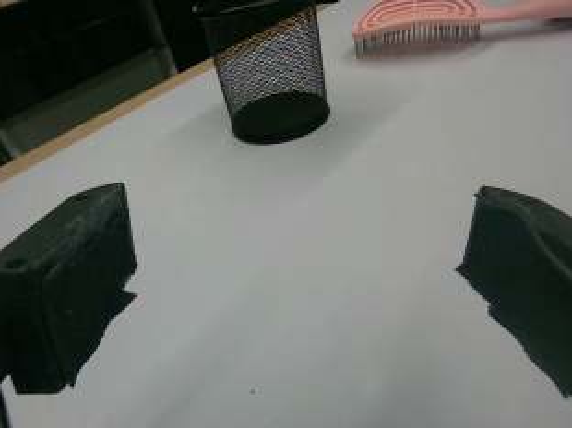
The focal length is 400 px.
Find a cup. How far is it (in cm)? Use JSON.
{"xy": [261, 32], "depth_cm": 26.2}
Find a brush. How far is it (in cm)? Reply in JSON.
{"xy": [403, 23], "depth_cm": 38.1}
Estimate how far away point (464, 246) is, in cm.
19.4
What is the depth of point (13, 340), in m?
0.070
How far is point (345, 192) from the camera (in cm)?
24.6
